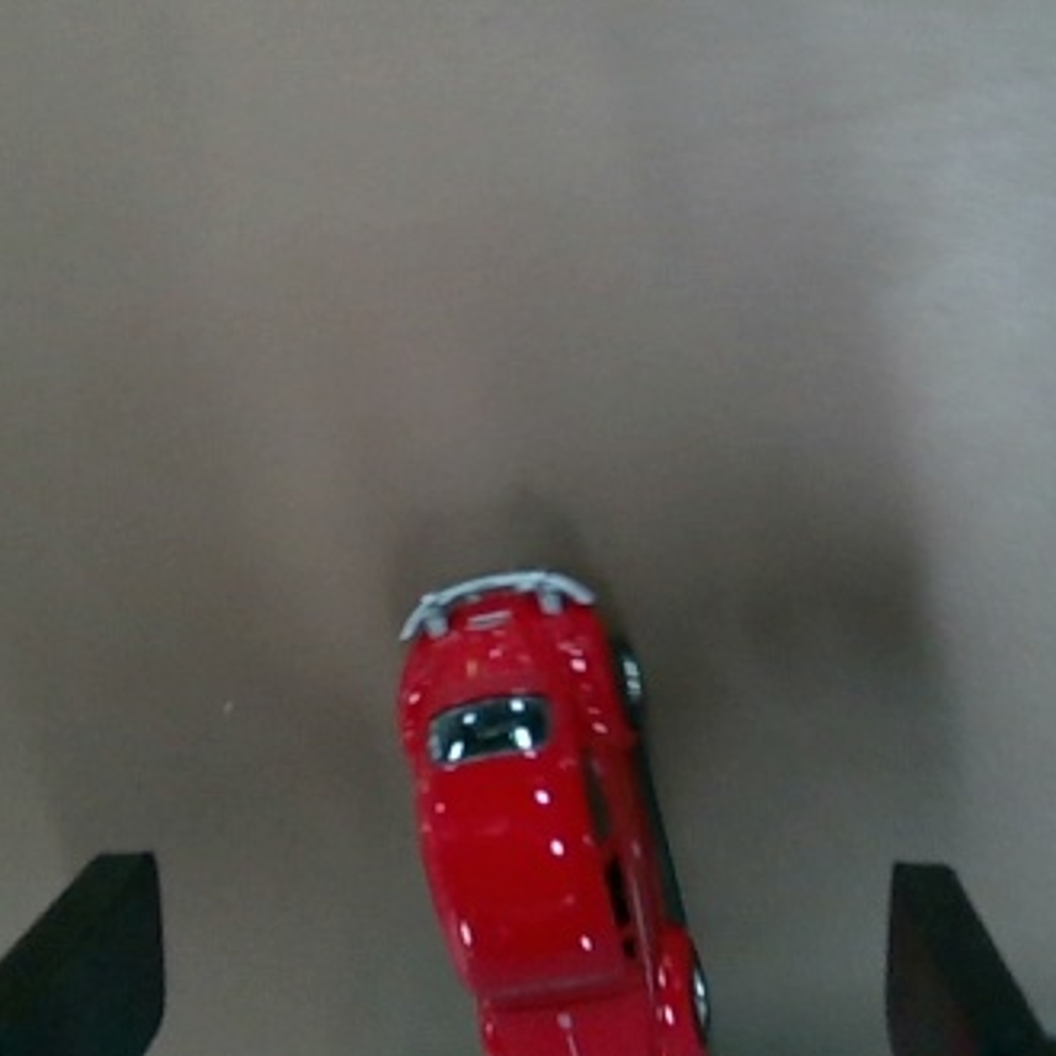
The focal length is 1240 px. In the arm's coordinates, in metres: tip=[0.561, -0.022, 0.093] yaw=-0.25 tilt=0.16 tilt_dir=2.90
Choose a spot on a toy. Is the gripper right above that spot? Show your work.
Toy: at (523, 696)
Going straight down, the gripper lands at: (622, 710)
Offset right in the image ≈ -0.017 m
Offset up in the image ≈ 0.005 m
Image right, in the arm's axes = (cos(yaw), sin(yaw)) = (cos(-0.25), sin(-0.25)) = (0.969, -0.247)
Image up, in the arm's axes = (-sin(yaw), cos(yaw)) = (0.247, 0.969)
Move = offset right · image right + offset up · image up = -0.017 · (0.969, -0.247) + 0.005 · (0.247, 0.969) = (-0.015, 0.009) m
Target = tip + move = (0.561, -0.022) + (-0.015, 0.009) = (0.546, -0.013) m
Distance to move = √((-0.015)² + 0.009²) = 0.017 m
Lined up (within 0.02 m)? 0.017 < 0.02, so yes
